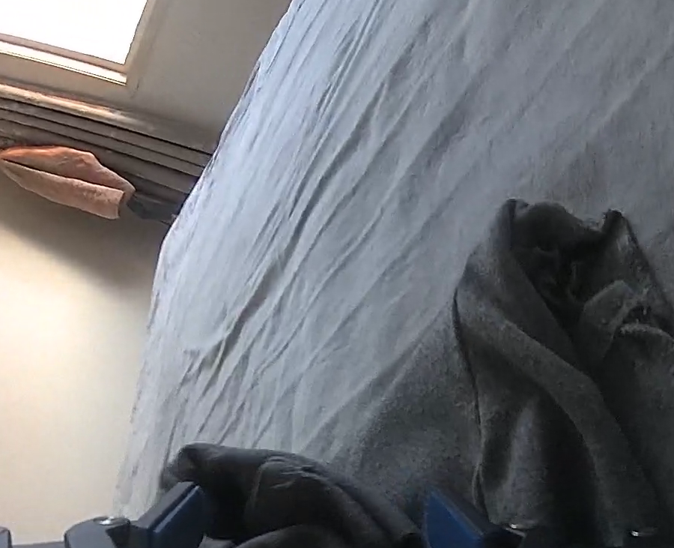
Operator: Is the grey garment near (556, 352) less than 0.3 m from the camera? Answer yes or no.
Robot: Yes
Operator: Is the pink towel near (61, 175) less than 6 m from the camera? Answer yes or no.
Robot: Yes
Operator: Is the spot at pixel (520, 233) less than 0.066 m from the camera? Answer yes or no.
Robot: No
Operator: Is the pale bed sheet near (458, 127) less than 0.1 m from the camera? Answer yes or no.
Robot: No
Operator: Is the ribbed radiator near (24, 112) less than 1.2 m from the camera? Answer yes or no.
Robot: No
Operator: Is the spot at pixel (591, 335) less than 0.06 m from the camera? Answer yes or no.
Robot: No
